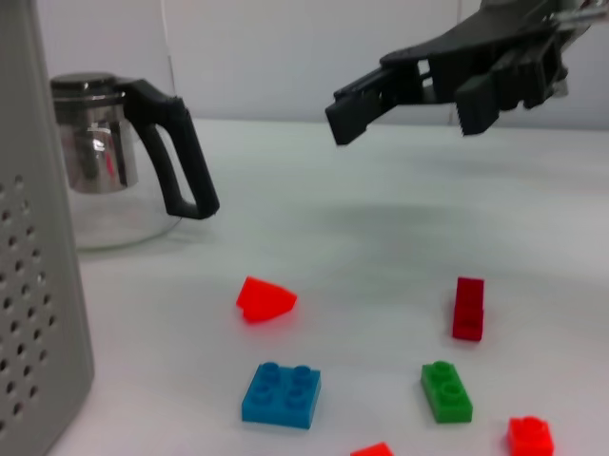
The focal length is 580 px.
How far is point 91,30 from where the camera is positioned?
2.267 ft

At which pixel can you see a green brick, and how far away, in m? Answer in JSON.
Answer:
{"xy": [446, 390], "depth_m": 0.268}

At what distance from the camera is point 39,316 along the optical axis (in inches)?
9.08

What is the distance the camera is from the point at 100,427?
26.9 centimetres

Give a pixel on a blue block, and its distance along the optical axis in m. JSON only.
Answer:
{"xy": [282, 394], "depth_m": 0.269}

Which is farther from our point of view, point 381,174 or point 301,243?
point 381,174

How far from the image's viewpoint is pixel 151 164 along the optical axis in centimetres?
48.0

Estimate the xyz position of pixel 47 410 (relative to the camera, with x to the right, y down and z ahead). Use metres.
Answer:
(-0.103, 0.073, 0.240)

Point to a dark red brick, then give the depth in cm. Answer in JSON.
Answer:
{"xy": [468, 307], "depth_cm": 33.2}

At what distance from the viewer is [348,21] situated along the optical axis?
2.491 feet

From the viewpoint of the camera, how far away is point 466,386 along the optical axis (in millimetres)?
286

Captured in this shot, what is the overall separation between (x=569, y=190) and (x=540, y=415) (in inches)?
12.66

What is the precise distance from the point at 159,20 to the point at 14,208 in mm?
654

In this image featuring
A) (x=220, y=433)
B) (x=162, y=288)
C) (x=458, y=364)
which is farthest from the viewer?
(x=162, y=288)

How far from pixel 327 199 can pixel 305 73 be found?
32.8 centimetres

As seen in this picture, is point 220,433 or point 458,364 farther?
point 458,364

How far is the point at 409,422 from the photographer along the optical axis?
264 mm

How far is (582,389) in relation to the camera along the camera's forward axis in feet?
0.922

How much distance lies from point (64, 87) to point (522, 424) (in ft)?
1.167

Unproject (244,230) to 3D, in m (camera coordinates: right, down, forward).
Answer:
(-0.045, -0.001, 0.472)
